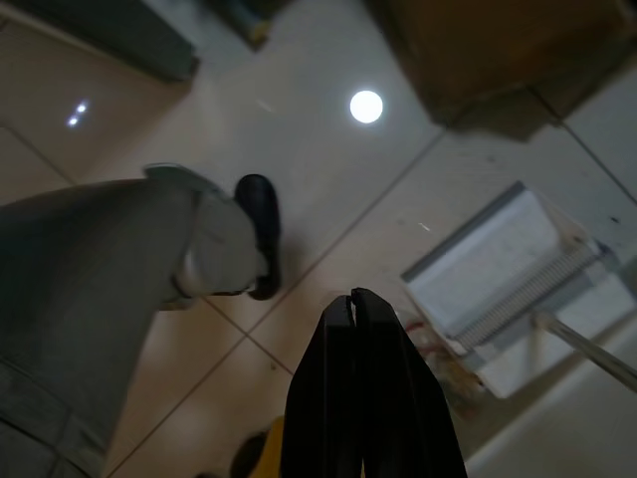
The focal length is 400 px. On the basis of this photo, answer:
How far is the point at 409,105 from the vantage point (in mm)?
590

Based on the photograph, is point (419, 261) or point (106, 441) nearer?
point (106, 441)

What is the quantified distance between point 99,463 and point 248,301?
1.714 feet

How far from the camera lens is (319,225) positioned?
620 mm

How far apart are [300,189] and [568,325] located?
15.67 inches

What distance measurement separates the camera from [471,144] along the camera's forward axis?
581mm

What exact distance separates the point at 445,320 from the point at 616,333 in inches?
8.03

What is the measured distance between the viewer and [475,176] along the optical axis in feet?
1.89

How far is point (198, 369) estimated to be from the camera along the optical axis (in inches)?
25.89

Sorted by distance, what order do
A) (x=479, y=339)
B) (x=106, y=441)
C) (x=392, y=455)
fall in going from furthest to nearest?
1. (x=479, y=339)
2. (x=106, y=441)
3. (x=392, y=455)

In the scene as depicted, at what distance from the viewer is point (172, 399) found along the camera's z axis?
664 millimetres

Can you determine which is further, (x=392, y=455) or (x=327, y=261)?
(x=327, y=261)

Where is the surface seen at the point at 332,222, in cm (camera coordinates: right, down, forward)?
(2.4, -1.5, 61.7)

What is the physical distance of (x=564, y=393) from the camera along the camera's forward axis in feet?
1.68

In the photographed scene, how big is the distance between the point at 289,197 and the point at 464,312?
30.5cm

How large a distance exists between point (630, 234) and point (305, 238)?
1.479ft

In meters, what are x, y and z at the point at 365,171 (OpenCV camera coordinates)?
(0.073, -0.091, 0.606)

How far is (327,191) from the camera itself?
24.19 inches

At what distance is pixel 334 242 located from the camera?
0.62 meters

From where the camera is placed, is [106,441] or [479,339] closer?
[106,441]

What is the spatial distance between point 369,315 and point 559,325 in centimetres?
45.3

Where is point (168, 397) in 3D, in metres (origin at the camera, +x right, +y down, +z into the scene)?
(-0.246, 0.274, 0.663)

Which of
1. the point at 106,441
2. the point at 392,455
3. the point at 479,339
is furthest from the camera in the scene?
the point at 479,339
